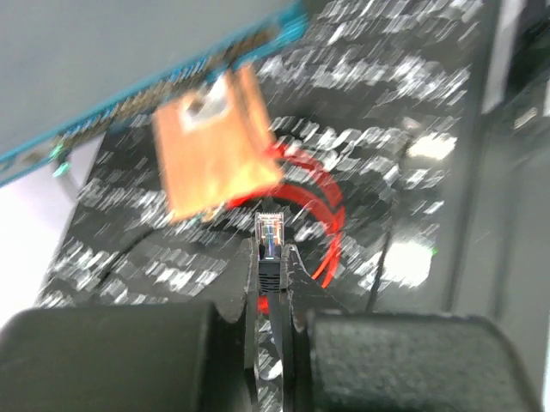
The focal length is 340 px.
Q1. depth of the surface at <293, 33>
A rough figure will do. Reply in plain English.
A1. The z-distance from the camera to the surface at <293, 33> is 33 cm.

Q2. depth of the surface at <154, 70>
A rough figure will do. Reply in plain English.
A2. The z-distance from the camera to the surface at <154, 70> is 33 cm.

Q3. depth of the surface at <190, 24>
A rough figure will do. Reply in plain English.
A3. The z-distance from the camera to the surface at <190, 24> is 33 cm.

Q4. depth of the surface at <530, 126>
A rough figure will do. Reply in plain English.
A4. The z-distance from the camera to the surface at <530, 126> is 50 cm.

Q5. depth of the surface at <114, 169>
A rough figure will do. Reply in plain English.
A5. The z-distance from the camera to the surface at <114, 169> is 71 cm.

Q6. depth of the surface at <212, 55>
A rough figure will do. Reply in plain English.
A6. The z-distance from the camera to the surface at <212, 55> is 32 cm.

Q7. Give me the range from the camera to the surface at <68, 149>. A rough figure will do. Reply in plain English.
A7. The estimated depth of the surface at <68, 149> from the camera is 38 cm.

Q8. Give the 3D distance separating the surface at <530, 126> and the surface at <114, 169>. A rough figure will do. Reply in plain English.
A8. The segment joining the surface at <530, 126> and the surface at <114, 169> has a length of 76 cm.

